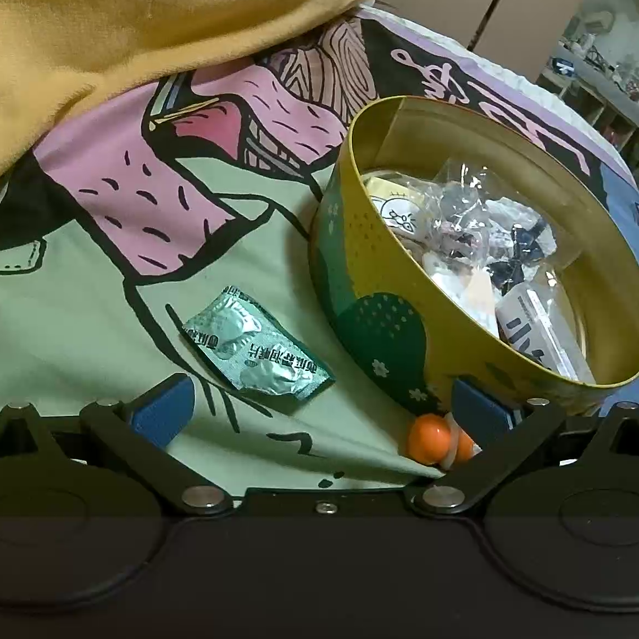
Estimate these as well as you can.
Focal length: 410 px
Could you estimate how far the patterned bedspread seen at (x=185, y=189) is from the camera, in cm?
25.4 centimeters

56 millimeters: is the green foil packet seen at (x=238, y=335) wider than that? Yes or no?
no

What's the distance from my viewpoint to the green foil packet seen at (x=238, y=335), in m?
0.193 meters

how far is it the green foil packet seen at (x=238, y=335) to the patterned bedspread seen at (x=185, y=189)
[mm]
117 millimeters

